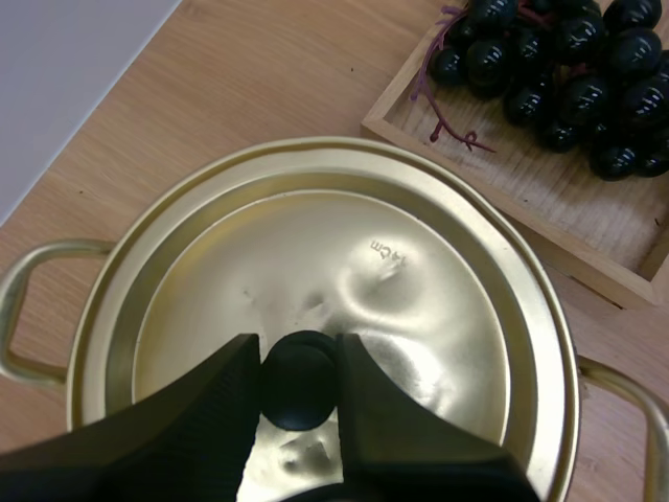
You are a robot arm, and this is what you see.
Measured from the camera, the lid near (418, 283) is 14 centimetres away.
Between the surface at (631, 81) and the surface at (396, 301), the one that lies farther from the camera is the surface at (631, 81).
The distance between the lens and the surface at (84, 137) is 24 centimetres.
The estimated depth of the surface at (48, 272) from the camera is 23 centimetres.
